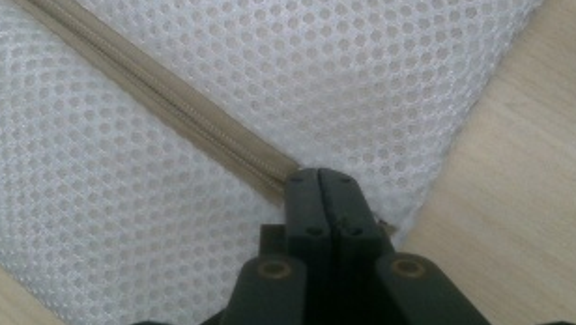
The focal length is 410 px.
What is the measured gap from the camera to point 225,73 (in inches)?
3.84

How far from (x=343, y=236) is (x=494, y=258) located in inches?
2.59

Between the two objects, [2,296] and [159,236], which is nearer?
[159,236]

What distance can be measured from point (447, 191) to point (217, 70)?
0.227 feet

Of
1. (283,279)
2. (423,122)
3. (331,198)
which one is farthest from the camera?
(423,122)

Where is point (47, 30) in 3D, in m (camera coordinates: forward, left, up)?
(0.117, 0.070, 0.038)

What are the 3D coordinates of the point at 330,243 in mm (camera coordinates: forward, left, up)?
(71, -7, -14)

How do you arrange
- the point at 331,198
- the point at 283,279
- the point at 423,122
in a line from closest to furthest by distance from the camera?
1. the point at 283,279
2. the point at 331,198
3. the point at 423,122

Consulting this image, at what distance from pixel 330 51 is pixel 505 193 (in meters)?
0.063

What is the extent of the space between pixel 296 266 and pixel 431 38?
0.237ft

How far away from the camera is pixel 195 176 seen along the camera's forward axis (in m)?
0.097

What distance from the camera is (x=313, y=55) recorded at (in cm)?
9.5

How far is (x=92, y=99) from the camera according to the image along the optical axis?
0.100 meters

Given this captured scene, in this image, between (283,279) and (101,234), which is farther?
(101,234)

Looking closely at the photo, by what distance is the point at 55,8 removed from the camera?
117 millimetres

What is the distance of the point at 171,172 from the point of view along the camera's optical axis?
0.097 metres

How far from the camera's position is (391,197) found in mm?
104

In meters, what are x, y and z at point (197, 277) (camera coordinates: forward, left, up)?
(0.096, 0.022, -0.027)

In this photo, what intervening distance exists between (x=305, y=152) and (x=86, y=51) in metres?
0.071

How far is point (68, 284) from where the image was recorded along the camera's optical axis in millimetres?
100

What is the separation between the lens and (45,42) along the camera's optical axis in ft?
0.380

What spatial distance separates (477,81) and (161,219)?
0.286 ft
